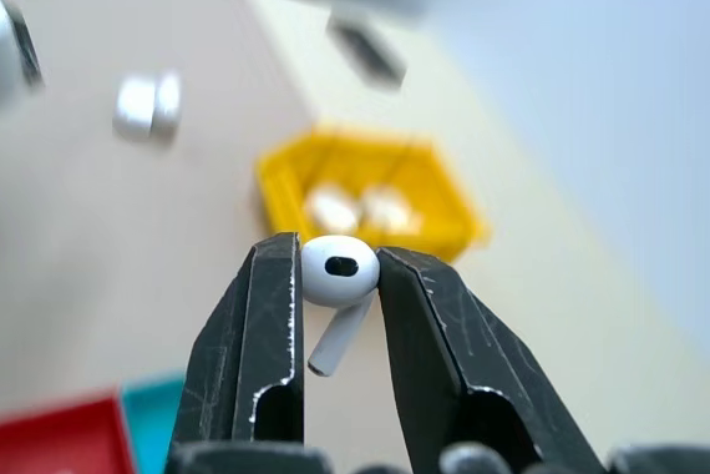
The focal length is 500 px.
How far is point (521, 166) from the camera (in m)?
0.69
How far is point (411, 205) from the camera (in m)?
0.47
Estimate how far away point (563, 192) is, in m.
0.69
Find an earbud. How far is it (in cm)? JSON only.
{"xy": [340, 270], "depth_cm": 9.6}
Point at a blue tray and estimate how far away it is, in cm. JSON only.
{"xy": [150, 402], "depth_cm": 26.9}
